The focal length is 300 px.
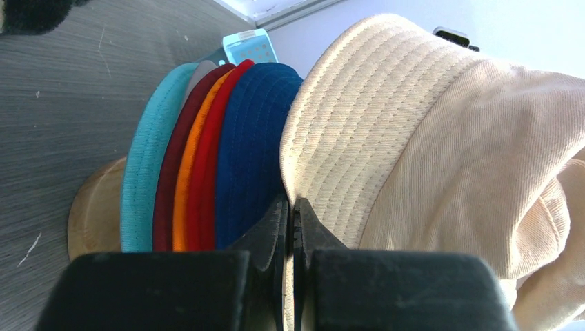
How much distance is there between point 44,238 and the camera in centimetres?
22.2

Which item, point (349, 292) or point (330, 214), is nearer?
point (349, 292)

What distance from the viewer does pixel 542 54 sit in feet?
2.21

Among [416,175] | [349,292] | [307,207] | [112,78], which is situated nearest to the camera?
[349,292]

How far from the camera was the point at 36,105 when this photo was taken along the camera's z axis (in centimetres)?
23.7

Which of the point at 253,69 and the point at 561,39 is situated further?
the point at 561,39

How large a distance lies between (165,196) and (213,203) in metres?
0.02

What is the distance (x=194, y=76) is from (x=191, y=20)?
36.3cm

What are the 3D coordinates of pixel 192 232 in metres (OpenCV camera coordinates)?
(-0.050, 0.033, 0.148)

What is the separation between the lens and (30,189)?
221mm

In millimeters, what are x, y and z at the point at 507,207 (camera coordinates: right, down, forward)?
(94, 17, 129)

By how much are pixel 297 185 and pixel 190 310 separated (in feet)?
0.37

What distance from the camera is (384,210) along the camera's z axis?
0.15 meters

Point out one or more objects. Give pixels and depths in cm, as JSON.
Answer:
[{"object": "royal blue hat", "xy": [252, 145], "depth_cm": 16.3}]

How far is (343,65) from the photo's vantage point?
14.1cm

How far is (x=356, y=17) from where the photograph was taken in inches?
30.35

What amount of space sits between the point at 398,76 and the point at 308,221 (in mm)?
88

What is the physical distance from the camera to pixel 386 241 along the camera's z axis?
0.14 meters
